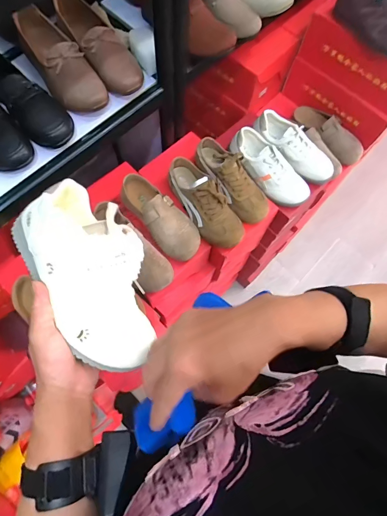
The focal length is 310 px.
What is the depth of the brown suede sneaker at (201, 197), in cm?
69.6
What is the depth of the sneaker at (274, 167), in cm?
75.9
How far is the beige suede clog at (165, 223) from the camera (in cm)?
67.8
